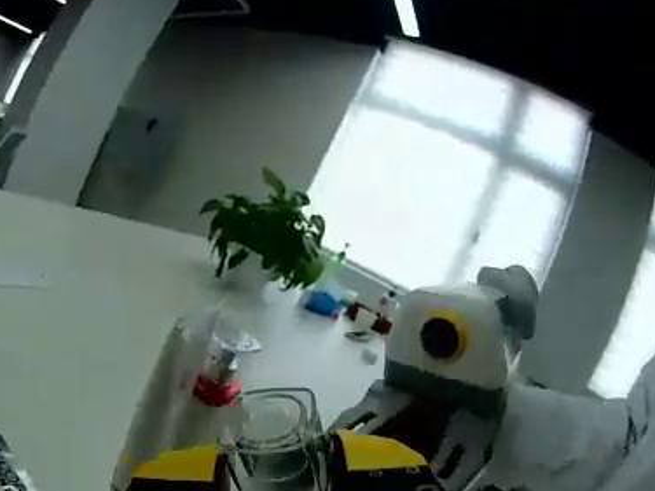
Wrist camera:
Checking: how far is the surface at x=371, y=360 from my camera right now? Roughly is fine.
The depth is 102cm.
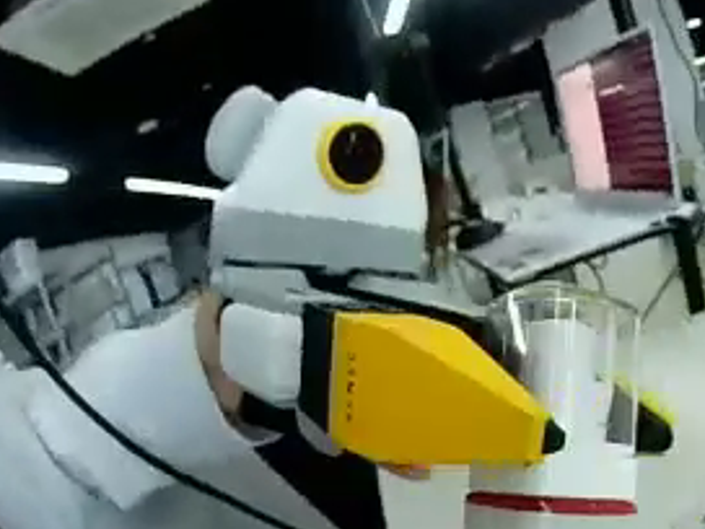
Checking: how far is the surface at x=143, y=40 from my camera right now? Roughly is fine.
The depth is 333cm.
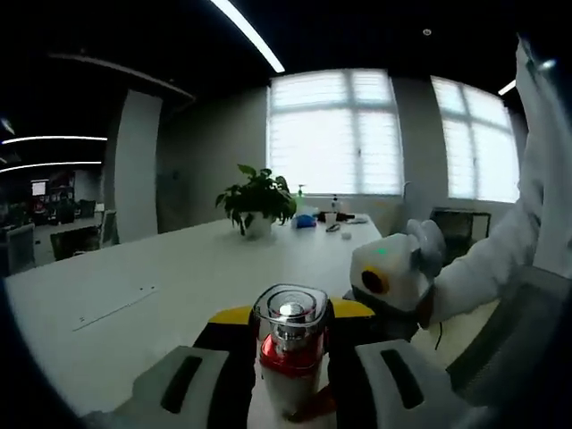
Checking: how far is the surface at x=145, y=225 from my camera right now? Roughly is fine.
The depth is 227cm.
